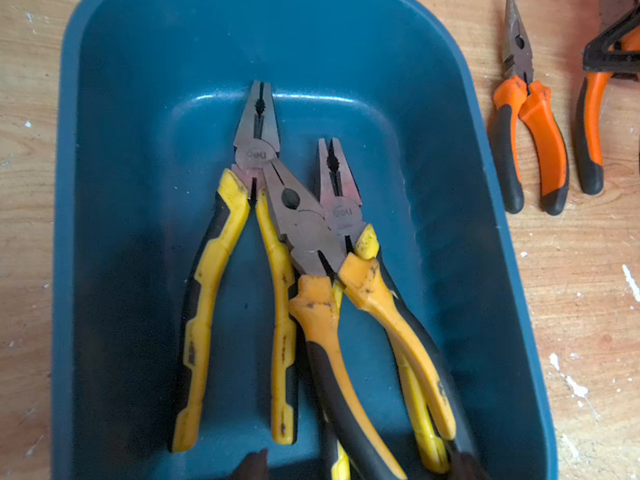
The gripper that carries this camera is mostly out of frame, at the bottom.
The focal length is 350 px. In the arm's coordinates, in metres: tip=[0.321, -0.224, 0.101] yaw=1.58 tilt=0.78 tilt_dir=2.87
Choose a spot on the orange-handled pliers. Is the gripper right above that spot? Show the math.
Orange-handled pliers: pixel (521, 97)
Where the gripper would land: (309, 427)
Gap right in the image ≈ 0.134 m
Gap up in the image ≈ 0.191 m
Image right, in the arm's axes = (cos(yaw), sin(yaw)) = (cos(1.58), sin(1.58)) = (-0.009, 1.000)
Image up, in the arm's axes = (-sin(yaw), cos(yaw)) = (-1.000, -0.009)
Move = gap right × image right + gap up × image up = 0.134 × (-0.009, 1.000) + 0.191 × (-1.000, -0.009) = (-0.192, 0.132) m
Goal = tip + move = (0.321, -0.224) + (-0.192, 0.132) = (0.129, -0.092) m
Distance to move = √((-0.192)² + 0.132²) = 0.233 m
Lined up (within 0.02 m)? 0.233 ≥ 0.02, so no
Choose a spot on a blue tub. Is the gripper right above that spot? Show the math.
Blue tub: pixel (170, 41)
Where the gripper would land: (309, 427)
Gap right in the image ≈ -0.075 m
Gap up in the image ≈ 0.162 m
Image right, in the arm's axes = (cos(yaw), sin(yaw)) = (cos(1.58), sin(1.58)) = (-0.009, 1.000)
Image up, in the arm's axes = (-sin(yaw), cos(yaw)) = (-1.000, -0.009)
Move = gap right × image right + gap up × image up = -0.075 × (-0.009, 1.000) + 0.162 × (-1.000, -0.009) = (-0.161, -0.076) m
Goal = tip + move = (0.321, -0.224) + (-0.161, -0.076) = (0.160, -0.300) m
Distance to move = √((-0.161)² + (-0.076)²) = 0.178 m
Lined up (within 0.02 m)? 0.178 ≥ 0.02, so no
